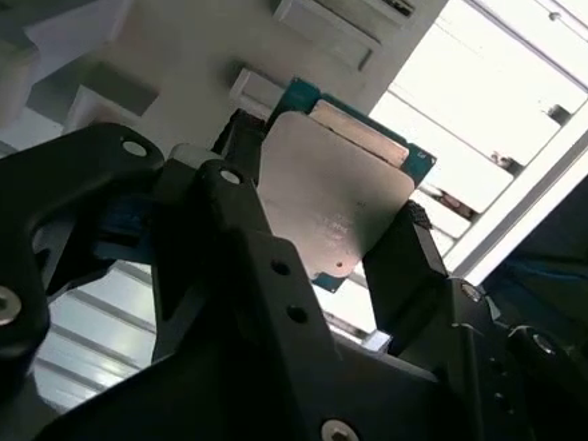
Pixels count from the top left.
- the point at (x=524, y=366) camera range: 10.8 cm
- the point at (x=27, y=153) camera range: 9.1 cm
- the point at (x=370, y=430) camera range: 6.7 cm
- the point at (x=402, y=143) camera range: 14.1 cm
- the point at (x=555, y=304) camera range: 134.0 cm
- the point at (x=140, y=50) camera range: 28.3 cm
